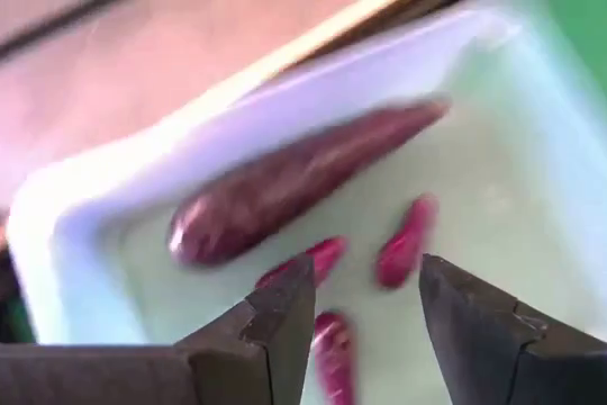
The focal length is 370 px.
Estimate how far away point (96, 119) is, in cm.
23.3
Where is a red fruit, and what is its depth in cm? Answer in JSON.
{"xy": [401, 252], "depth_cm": 20.3}
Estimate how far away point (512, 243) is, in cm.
21.4
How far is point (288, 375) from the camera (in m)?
0.07
